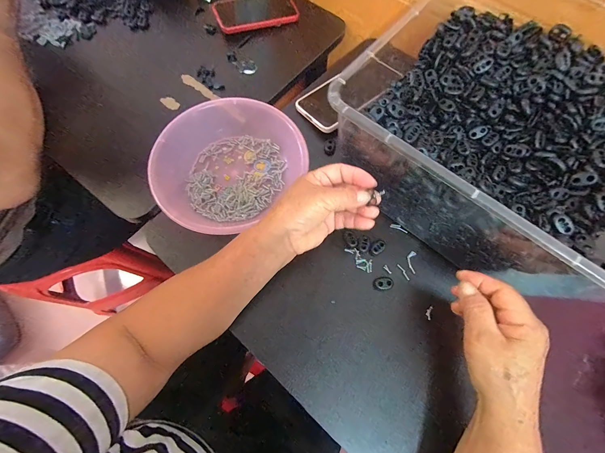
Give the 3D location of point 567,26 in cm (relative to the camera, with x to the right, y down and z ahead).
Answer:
(29.9, -22.6, 29.4)

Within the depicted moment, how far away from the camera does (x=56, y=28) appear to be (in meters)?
0.423

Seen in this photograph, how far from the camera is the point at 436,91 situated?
31.5cm

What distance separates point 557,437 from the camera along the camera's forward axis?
87.2 centimetres

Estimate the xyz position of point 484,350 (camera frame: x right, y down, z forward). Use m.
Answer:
(0.150, 0.103, 0.215)

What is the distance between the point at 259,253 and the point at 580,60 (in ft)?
1.346

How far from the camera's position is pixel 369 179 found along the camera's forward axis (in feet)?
0.877

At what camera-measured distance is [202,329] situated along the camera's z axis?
25.9cm

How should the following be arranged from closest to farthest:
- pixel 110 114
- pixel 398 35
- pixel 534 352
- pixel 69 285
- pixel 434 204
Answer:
pixel 534 352 < pixel 434 204 < pixel 398 35 < pixel 110 114 < pixel 69 285

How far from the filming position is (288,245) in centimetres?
25.6

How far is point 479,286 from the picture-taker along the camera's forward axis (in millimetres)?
247

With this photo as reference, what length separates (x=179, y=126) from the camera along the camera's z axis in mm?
338

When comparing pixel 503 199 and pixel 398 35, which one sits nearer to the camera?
pixel 503 199

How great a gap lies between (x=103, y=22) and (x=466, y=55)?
1.878ft

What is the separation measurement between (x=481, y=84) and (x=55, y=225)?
0.710 m

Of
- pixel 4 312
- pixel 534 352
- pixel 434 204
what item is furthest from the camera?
pixel 4 312

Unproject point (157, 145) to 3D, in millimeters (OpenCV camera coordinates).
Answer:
(-182, -102, 327)

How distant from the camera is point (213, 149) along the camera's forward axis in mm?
363

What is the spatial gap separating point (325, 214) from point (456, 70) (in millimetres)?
256

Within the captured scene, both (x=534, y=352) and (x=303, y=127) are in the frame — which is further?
(x=303, y=127)

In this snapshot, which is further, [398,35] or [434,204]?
[398,35]

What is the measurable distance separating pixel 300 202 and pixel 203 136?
0.657ft

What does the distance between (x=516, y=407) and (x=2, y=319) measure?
60.58 inches
